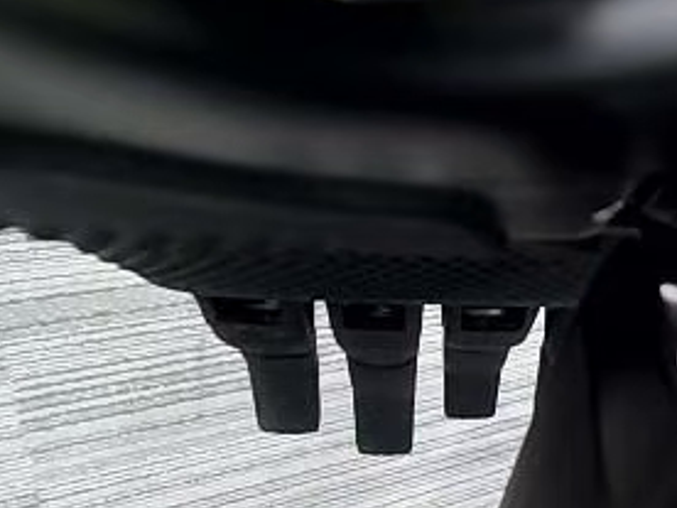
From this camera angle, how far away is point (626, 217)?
0.212 feet

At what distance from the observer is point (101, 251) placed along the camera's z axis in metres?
0.083

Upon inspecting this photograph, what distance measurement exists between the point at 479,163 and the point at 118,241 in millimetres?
38

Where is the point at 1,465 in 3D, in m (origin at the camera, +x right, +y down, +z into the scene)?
(-0.248, 0.161, 0.602)

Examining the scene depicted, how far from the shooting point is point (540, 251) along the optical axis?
0.076m

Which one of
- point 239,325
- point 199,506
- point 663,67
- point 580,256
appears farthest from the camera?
point 199,506

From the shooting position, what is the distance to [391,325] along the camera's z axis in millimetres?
131

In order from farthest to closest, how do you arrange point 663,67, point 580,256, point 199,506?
point 199,506
point 580,256
point 663,67

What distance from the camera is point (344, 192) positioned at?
61mm

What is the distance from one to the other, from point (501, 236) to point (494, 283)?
0.055 feet

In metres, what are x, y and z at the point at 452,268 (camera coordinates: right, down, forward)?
(0.012, 0.001, 0.082)

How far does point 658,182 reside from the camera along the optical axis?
59 millimetres

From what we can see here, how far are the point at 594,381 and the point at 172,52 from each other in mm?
40

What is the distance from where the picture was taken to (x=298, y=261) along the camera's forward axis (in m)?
0.082

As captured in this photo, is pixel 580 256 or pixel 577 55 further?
pixel 580 256

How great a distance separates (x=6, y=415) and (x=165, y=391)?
0.365ft

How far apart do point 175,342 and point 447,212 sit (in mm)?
607

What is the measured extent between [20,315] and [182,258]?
604mm

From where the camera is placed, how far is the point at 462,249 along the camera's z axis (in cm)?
7.5

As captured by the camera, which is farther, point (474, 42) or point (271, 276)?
point (271, 276)

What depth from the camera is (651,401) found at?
55 millimetres

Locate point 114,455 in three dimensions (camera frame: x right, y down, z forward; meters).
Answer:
(-0.174, 0.160, 0.615)

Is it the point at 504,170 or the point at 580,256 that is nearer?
the point at 504,170
